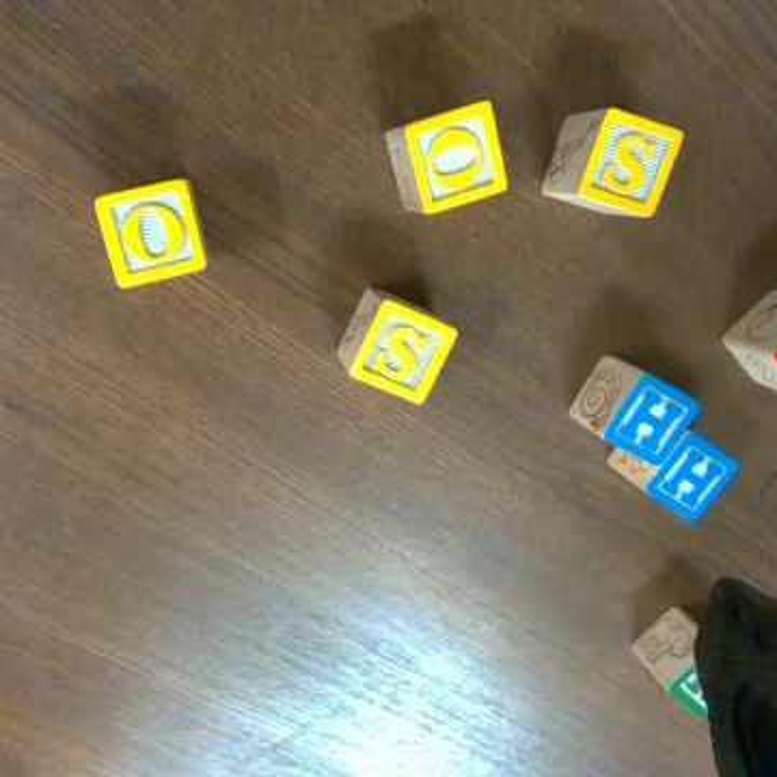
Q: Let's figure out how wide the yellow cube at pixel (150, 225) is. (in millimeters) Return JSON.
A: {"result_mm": 30}
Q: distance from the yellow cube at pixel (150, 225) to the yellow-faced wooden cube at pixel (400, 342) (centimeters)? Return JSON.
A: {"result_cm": 9.4}
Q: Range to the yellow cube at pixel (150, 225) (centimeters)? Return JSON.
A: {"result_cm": 22.9}
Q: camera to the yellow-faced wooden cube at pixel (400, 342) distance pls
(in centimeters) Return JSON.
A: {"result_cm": 25.0}
